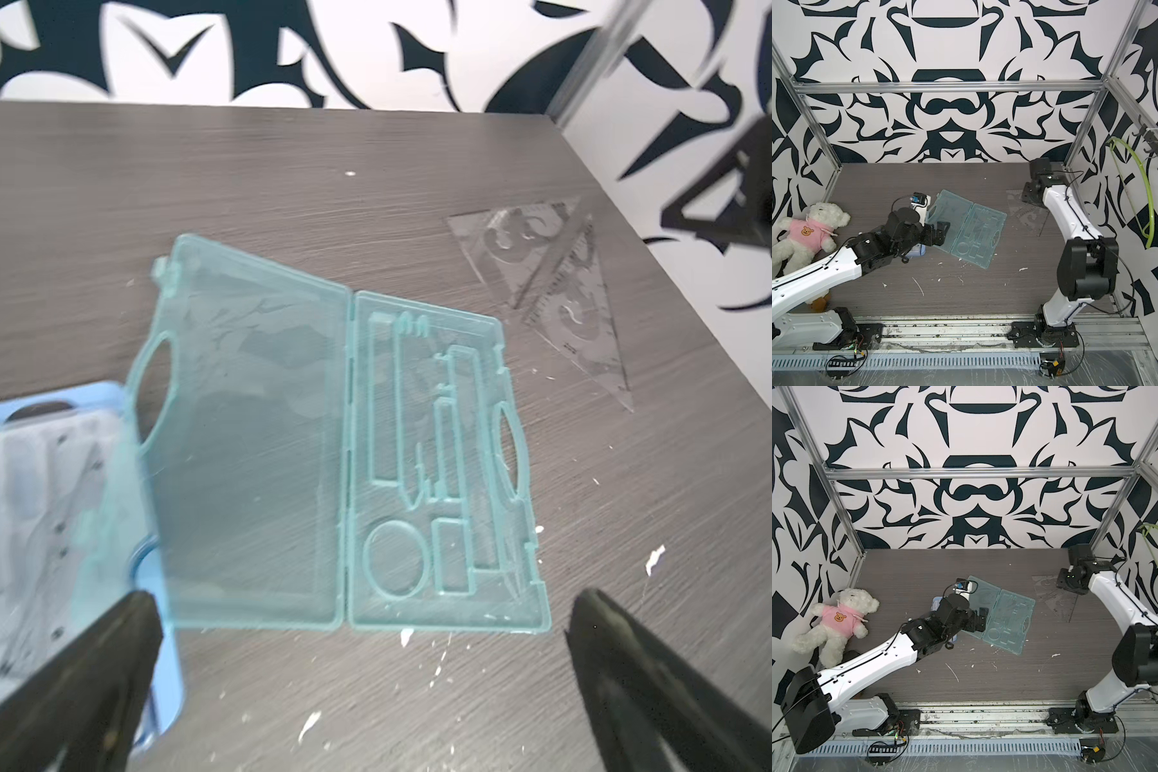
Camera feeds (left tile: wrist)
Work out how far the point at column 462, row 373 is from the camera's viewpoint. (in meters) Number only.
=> 0.412
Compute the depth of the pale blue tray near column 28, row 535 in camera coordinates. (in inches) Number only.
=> 8.7
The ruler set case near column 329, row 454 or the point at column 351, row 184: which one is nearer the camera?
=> ruler set case near column 329, row 454
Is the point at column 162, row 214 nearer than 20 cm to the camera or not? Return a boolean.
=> false
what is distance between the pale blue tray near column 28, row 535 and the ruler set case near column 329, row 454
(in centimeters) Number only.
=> 18.9
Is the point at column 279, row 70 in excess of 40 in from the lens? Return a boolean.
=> false
